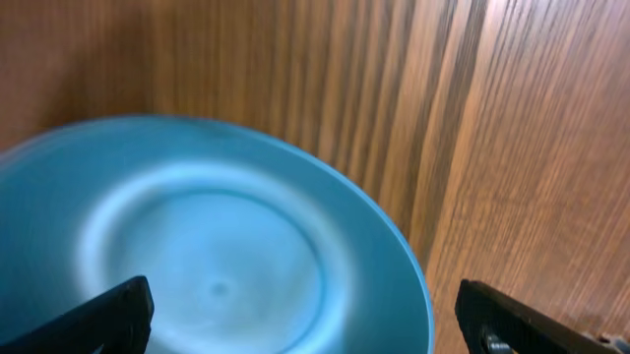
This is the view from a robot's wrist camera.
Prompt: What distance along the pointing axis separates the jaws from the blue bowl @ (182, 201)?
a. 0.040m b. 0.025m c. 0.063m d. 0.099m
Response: c. 0.063m

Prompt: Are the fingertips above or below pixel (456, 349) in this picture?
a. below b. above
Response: b. above

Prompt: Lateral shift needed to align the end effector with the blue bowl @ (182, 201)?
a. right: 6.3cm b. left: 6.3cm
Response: b. left: 6.3cm

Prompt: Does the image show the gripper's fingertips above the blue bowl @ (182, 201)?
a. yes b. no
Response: b. no

